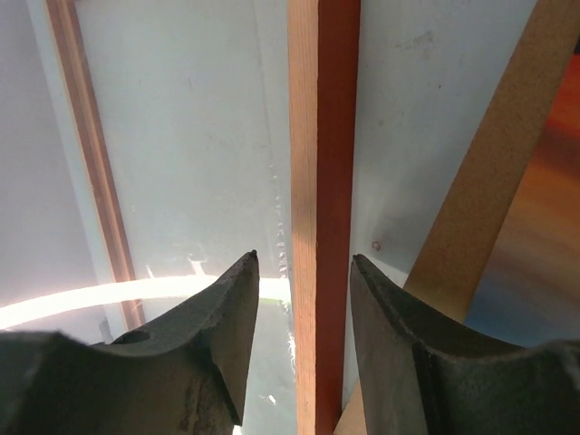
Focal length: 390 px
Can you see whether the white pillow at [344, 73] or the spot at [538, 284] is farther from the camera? I don't see a white pillow.
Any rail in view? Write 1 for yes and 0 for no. 1
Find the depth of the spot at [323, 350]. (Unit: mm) 167 mm or so.
